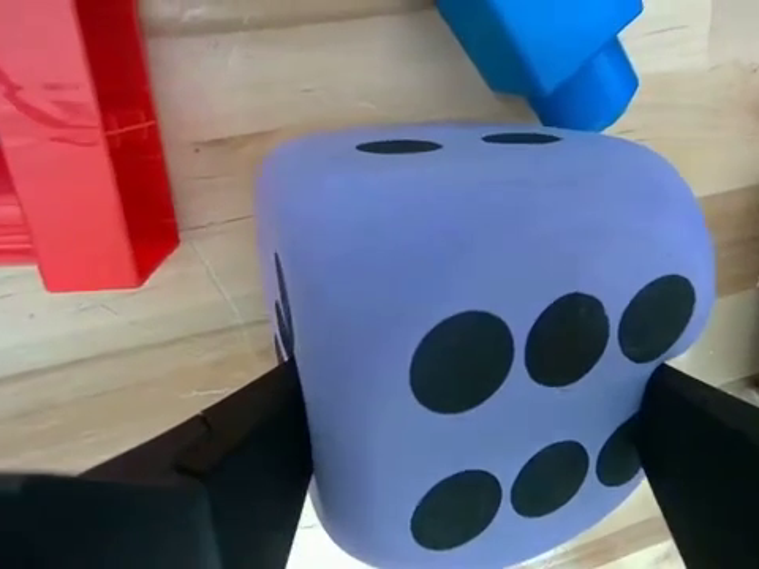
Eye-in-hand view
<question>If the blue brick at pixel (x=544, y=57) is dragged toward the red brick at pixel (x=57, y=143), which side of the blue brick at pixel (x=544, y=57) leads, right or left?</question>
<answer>left</answer>
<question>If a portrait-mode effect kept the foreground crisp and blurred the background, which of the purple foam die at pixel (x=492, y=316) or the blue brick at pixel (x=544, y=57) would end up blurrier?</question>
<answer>the blue brick</answer>
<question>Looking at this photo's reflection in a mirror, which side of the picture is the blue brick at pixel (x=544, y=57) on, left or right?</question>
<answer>left</answer>
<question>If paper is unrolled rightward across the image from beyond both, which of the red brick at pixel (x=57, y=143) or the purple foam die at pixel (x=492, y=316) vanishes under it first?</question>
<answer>the red brick</answer>
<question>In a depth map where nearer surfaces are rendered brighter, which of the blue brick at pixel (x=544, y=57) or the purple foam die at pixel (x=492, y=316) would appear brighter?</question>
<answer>the purple foam die</answer>
